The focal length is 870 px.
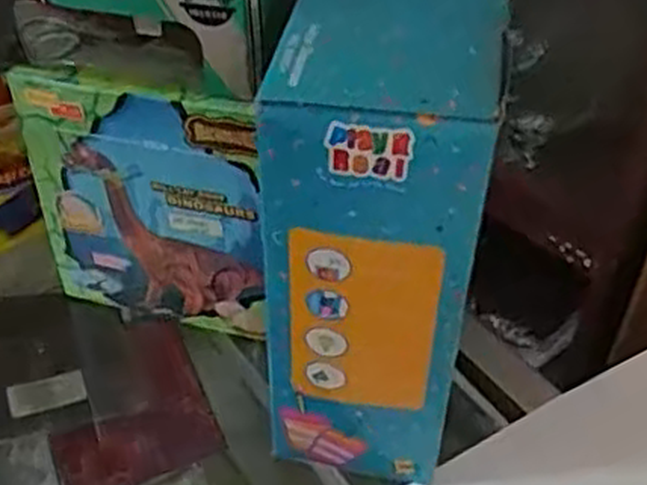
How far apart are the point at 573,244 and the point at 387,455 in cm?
38.7

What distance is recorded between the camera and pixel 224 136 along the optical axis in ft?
1.306

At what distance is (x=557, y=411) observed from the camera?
0.464m

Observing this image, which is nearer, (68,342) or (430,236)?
(430,236)

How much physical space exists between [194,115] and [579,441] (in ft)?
0.820

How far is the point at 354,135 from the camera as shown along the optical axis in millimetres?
292

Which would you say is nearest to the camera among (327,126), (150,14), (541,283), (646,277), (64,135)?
(327,126)

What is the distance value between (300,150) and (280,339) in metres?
0.106

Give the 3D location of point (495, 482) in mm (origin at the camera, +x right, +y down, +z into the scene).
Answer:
(83, 117, 436)

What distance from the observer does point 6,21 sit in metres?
0.396

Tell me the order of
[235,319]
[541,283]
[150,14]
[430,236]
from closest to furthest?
[430,236]
[150,14]
[235,319]
[541,283]

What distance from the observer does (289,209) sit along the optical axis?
32.1 cm

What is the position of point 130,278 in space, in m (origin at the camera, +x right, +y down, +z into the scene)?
(-0.110, 0.021, 0.484)

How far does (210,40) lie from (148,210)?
0.119 meters

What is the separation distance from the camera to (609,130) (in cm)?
78.3

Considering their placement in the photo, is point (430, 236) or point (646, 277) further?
point (646, 277)

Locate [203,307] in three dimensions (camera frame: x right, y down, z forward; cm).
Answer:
(-6.8, 3.7, 48.6)

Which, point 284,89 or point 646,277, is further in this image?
point 646,277

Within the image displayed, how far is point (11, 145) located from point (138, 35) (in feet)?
0.516

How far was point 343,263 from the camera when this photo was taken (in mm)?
334

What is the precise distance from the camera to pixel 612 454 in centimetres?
44.6

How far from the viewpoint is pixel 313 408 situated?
1.310ft

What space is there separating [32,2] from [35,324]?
1.314 feet
